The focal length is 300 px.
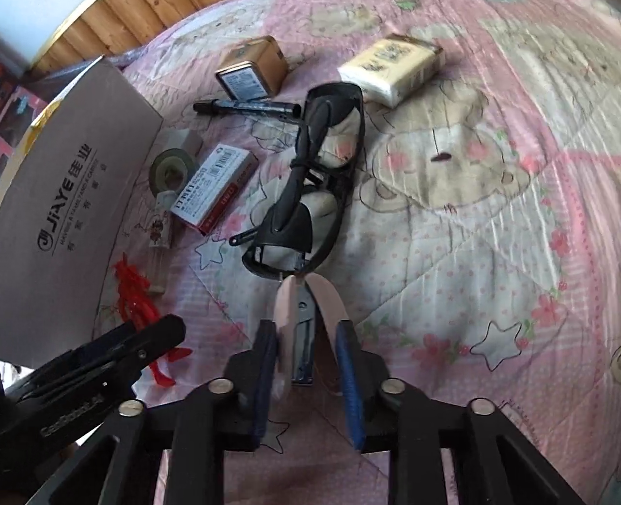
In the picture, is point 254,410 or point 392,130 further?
point 392,130

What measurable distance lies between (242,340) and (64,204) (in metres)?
0.20

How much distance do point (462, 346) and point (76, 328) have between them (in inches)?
11.34

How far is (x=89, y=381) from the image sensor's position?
88 millimetres

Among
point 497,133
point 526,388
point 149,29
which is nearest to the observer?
point 526,388

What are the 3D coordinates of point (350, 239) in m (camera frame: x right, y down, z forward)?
(0.023, -0.007, 0.169)

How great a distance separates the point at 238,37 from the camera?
353 mm

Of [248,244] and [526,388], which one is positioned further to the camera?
[248,244]

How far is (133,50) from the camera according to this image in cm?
52.3

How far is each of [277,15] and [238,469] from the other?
530mm

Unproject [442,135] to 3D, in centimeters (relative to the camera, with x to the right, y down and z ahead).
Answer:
(9.0, -7.9, 17.8)

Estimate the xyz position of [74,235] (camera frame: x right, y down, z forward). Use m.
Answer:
(-0.206, -0.015, 0.201)

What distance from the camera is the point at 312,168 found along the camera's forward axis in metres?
0.18

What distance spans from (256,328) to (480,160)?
173 millimetres

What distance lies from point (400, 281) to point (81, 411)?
16.3cm

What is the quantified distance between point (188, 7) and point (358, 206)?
2.118ft

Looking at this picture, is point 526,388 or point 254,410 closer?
point 254,410

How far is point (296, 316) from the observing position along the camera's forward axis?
0.419 feet

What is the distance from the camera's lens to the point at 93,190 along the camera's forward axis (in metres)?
0.22

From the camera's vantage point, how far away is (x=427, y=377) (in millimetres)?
128

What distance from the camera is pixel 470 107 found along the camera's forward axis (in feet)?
0.59

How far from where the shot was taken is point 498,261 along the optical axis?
13.7 centimetres

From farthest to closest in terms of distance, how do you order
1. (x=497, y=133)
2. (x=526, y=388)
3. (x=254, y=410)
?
1. (x=497, y=133)
2. (x=526, y=388)
3. (x=254, y=410)
